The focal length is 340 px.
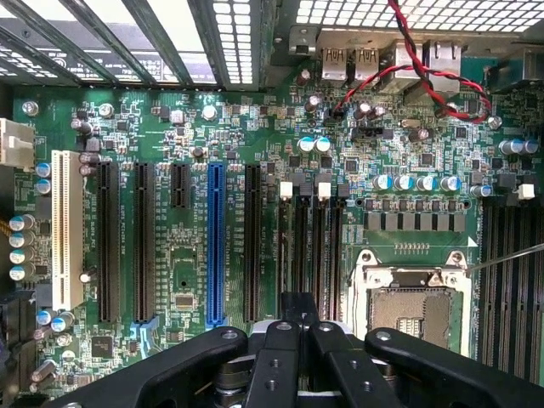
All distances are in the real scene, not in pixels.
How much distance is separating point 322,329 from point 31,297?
6.60 inches

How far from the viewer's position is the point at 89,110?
0.621 ft

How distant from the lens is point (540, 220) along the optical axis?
0.201 meters

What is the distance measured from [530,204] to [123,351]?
25.2 cm

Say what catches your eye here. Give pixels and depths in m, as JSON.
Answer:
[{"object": "motherboard", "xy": [170, 127], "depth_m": 0.192}]

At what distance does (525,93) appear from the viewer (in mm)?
202

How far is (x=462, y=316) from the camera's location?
0.666 ft

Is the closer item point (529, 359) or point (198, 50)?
point (198, 50)

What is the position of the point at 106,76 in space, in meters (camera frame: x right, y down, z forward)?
(-0.088, -0.070, 0.176)

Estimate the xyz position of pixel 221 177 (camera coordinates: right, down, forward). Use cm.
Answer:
(-2.8, -1.7, 18.6)

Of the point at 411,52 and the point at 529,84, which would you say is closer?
the point at 411,52

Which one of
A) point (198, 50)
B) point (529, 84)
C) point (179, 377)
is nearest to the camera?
point (179, 377)

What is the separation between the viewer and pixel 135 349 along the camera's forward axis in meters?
0.195

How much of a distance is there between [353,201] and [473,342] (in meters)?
0.117

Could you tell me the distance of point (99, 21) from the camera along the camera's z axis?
0.392ft

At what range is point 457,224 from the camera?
7.70 inches

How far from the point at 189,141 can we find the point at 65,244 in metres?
0.087

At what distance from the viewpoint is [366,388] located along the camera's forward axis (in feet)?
0.253
